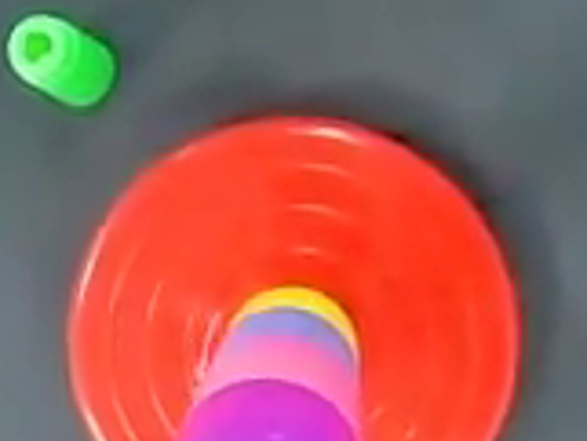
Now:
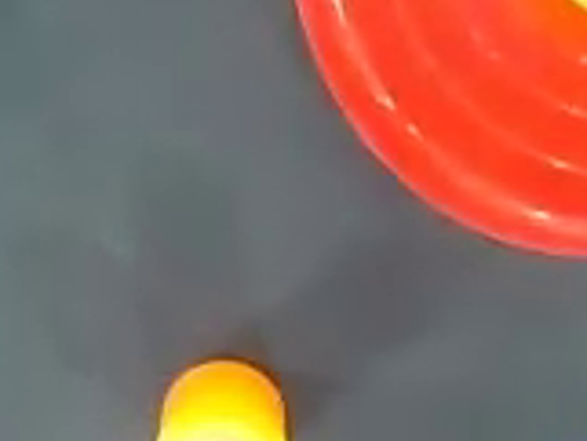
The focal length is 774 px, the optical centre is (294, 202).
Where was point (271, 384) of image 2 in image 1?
out of view
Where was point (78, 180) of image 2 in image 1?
out of view
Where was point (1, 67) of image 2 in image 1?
out of view
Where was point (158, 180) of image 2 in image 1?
out of view
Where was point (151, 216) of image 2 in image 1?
out of view
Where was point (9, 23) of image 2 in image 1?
out of view
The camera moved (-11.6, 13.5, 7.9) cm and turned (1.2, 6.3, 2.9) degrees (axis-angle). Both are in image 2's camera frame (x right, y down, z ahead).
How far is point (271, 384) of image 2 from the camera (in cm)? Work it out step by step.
Match in image 1: out of view, so can't triangulate
Depth by eye: about 19.8 cm
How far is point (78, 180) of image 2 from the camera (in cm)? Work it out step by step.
Match in image 1: out of view, so can't triangulate
Depth by eye: about 20.2 cm
